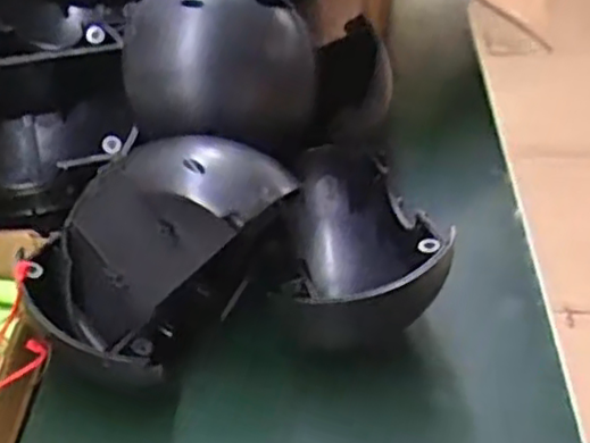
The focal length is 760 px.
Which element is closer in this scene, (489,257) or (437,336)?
(437,336)

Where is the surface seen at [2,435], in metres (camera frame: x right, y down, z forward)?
(-0.131, 0.096, 0.320)

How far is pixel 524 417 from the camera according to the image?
0.379 meters

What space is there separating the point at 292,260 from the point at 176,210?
4.32 inches

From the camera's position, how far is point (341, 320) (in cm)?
34.7

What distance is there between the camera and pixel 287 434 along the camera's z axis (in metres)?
0.363

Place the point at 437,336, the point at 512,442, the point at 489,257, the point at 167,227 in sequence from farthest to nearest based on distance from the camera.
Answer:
the point at 489,257
the point at 437,336
the point at 512,442
the point at 167,227

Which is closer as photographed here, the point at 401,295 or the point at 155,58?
the point at 401,295

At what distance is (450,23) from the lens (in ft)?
2.537

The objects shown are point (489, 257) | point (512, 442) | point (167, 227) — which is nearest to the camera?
point (167, 227)

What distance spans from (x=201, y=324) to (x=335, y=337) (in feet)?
0.269

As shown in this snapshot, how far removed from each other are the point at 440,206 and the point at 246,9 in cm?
19.1

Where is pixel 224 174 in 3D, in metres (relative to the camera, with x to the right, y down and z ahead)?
(-0.030, -0.020, 0.320)

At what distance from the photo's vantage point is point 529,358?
1.336ft

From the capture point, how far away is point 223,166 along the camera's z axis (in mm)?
327

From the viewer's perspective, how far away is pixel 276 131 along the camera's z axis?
0.419 metres

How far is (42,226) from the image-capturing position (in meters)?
0.405

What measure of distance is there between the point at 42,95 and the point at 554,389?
0.319 metres

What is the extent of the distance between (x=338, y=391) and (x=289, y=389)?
24mm

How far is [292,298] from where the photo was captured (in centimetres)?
33.8

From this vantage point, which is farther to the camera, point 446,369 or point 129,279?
point 446,369

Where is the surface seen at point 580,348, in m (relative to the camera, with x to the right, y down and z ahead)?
(0.501, 0.230, 1.431)

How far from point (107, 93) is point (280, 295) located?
169 millimetres
